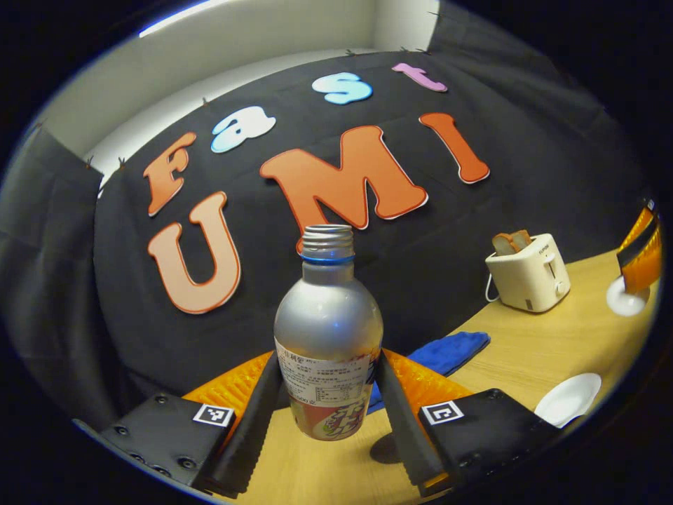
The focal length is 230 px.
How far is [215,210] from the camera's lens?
495 mm

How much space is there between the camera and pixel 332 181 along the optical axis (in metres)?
0.52

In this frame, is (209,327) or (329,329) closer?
(329,329)

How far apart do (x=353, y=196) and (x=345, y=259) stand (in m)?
0.45

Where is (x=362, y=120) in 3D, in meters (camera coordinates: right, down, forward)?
(0.086, -0.455, 0.573)

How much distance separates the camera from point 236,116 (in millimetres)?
558

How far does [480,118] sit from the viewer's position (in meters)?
0.62

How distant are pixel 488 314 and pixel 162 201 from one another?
996 mm

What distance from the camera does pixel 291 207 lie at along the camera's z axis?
1.657ft

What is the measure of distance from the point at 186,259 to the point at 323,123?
0.57 m

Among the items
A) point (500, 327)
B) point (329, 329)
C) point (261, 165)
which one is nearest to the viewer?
point (329, 329)

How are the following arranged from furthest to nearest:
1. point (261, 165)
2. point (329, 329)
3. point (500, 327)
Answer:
point (261, 165) → point (500, 327) → point (329, 329)

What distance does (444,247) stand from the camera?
530 millimetres

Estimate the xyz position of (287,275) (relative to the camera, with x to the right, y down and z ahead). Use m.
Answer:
(-0.107, 0.057, 0.481)

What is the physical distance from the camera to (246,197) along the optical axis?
50.6cm

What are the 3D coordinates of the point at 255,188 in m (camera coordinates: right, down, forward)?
(-0.199, -0.183, 0.512)

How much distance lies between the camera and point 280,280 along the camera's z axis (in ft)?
1.57

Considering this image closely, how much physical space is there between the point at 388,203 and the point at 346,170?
0.14 metres

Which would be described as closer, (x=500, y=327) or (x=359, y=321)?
(x=359, y=321)

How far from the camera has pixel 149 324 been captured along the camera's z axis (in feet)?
1.40

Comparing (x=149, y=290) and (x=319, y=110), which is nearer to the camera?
(x=149, y=290)

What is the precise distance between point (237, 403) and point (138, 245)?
683 millimetres

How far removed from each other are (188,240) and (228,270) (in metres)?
0.15
